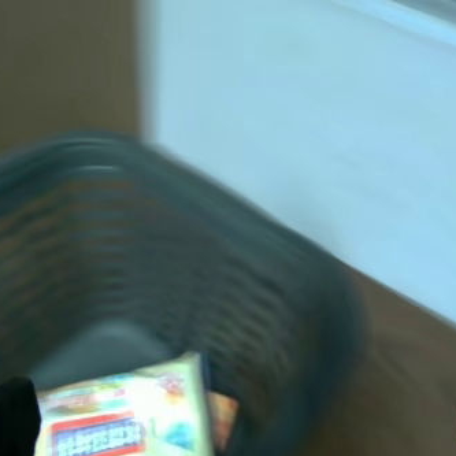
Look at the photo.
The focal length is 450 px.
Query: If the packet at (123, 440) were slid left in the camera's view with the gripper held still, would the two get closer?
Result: no
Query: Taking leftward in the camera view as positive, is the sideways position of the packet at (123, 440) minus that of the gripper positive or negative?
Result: positive
